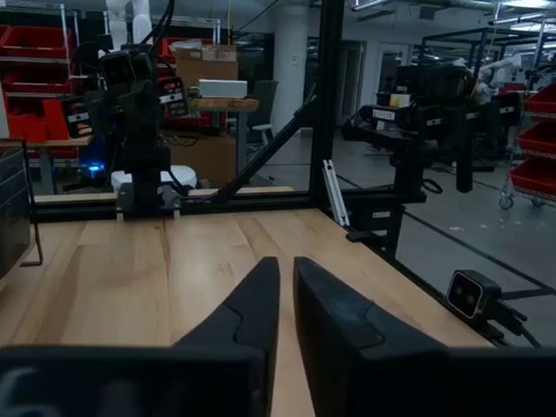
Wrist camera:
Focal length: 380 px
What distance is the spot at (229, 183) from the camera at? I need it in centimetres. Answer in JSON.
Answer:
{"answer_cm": 79.3}
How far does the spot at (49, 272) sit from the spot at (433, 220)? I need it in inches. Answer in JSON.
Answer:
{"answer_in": 120.6}
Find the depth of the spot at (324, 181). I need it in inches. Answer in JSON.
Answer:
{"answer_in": 31.5}
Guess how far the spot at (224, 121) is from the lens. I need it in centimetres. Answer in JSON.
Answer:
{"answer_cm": 262.4}
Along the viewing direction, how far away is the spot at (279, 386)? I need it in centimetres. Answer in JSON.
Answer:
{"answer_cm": 33.3}
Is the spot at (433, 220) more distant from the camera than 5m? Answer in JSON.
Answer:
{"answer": false}
